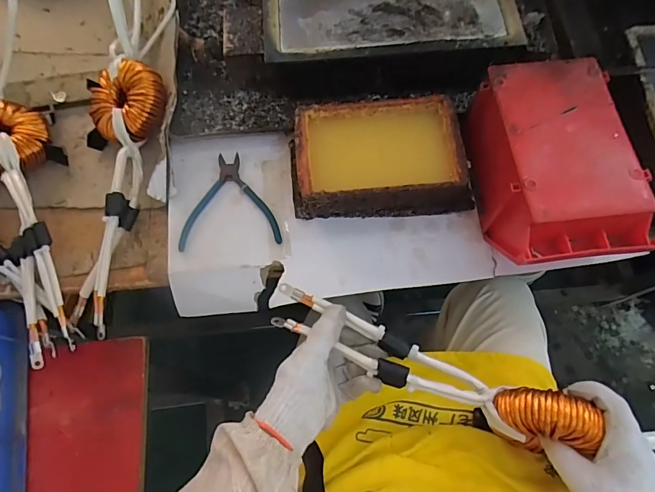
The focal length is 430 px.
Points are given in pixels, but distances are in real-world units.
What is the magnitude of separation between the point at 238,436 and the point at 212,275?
0.224 meters

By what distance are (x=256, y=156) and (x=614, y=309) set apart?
126.1 cm

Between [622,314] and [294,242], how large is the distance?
4.088 feet

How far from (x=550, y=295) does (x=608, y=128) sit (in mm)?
831

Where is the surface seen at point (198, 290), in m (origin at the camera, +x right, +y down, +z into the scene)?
(-0.163, 0.056, 0.550)

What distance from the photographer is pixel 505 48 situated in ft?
1.828

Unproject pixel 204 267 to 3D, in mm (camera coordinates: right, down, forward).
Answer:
(-155, 27, 548)

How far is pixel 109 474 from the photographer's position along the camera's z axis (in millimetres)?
547

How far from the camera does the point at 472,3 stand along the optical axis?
581 millimetres

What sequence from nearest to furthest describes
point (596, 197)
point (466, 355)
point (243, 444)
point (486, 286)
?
point (243, 444) < point (596, 197) < point (466, 355) < point (486, 286)

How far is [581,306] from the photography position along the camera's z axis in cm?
129.0

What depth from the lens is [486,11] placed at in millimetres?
575

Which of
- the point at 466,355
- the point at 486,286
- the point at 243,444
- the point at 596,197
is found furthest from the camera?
the point at 486,286

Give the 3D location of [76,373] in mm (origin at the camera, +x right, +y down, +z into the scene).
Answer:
(-330, 167, 579)

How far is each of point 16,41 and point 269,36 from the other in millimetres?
447

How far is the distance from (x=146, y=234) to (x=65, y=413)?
0.820ft

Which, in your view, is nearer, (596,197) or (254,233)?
(596,197)

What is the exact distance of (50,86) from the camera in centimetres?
66.9

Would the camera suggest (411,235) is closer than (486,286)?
Yes

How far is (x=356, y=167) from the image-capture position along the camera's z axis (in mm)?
592

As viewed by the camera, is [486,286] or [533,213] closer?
[533,213]

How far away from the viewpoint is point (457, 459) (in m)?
0.451

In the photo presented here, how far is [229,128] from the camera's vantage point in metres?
0.614
